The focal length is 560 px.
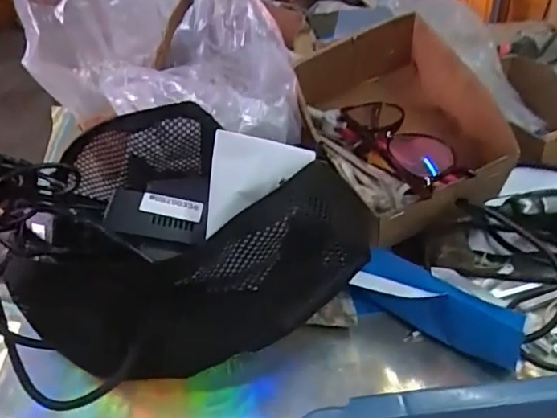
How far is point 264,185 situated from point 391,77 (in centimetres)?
21.4

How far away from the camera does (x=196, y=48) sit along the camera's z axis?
491mm

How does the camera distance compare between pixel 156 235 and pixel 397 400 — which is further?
pixel 156 235

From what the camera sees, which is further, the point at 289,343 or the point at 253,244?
the point at 289,343

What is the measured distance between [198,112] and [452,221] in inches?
8.18

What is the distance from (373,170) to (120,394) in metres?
0.255

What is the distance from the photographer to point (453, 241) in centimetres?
42.4

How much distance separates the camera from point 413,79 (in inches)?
18.95

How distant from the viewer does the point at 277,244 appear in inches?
13.53

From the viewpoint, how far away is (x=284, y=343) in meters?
0.387

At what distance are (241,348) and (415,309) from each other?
0.116m

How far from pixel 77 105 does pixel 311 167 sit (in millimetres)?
333

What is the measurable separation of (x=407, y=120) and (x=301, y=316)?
24.3cm

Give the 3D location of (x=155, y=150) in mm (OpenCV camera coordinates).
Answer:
(-94, -45, 429)

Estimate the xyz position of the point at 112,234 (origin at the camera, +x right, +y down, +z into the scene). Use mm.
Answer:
(-100, 15, 341)

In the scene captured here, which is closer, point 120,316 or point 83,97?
point 120,316

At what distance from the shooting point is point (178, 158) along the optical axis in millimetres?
435

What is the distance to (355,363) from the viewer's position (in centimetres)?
36.7

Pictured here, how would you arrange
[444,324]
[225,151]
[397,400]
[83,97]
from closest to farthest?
[397,400] < [225,151] < [444,324] < [83,97]

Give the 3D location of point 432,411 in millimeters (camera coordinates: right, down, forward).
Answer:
(71, 93, 257)

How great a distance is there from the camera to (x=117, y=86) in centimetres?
45.3

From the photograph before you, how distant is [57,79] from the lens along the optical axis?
0.567 metres

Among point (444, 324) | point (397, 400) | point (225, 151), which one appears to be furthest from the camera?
point (444, 324)
